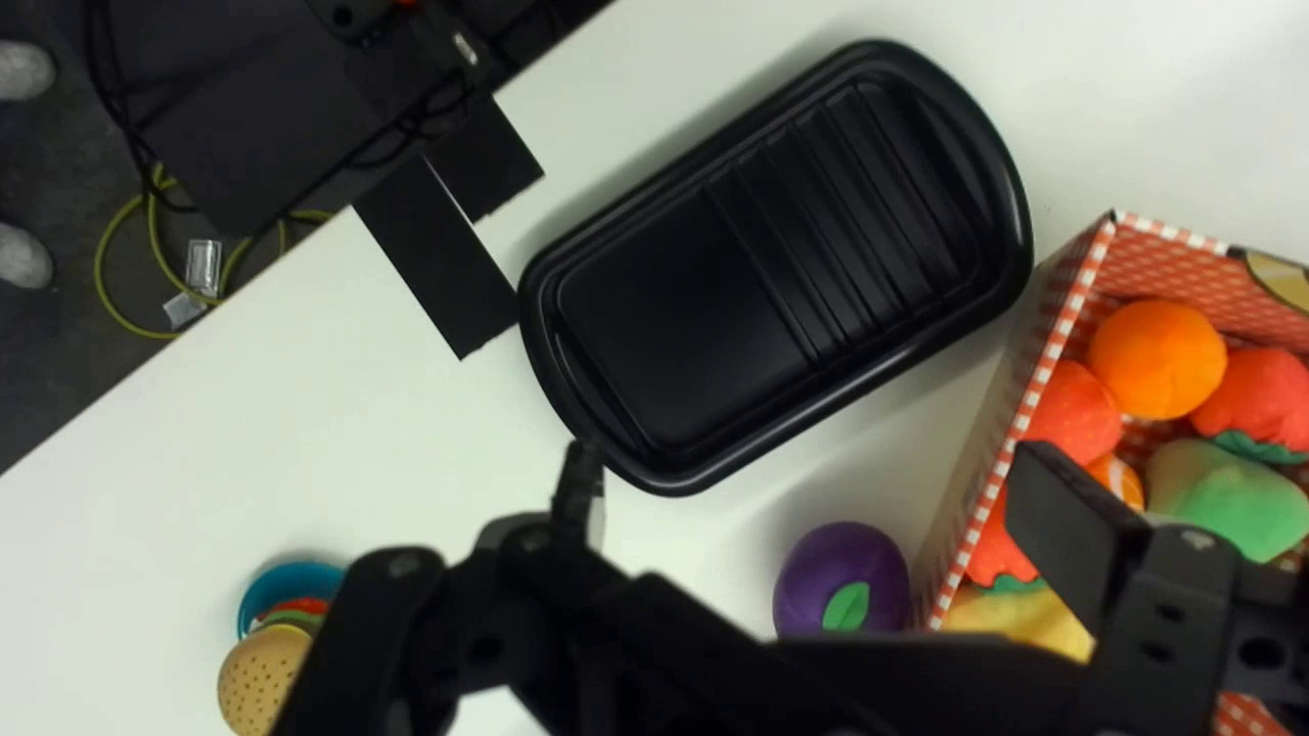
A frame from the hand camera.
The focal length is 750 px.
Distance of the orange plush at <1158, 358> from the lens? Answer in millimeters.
342 mm
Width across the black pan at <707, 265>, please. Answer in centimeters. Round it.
16 cm
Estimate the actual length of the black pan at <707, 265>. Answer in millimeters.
262 mm
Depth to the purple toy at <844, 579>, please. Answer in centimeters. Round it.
37 cm
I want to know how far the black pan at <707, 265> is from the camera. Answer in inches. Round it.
16 in
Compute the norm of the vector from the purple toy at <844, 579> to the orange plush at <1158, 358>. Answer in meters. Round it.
0.18 m
